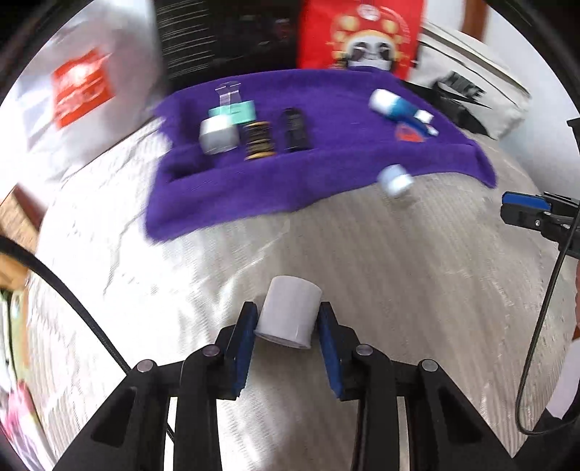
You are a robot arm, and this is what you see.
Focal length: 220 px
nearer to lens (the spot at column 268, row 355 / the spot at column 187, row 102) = spot at column 268, row 355
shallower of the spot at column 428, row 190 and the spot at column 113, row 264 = spot at column 113, row 264
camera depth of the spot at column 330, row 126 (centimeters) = 21.0
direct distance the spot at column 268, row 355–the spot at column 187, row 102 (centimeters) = 27.6
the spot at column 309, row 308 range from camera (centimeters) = 10.5
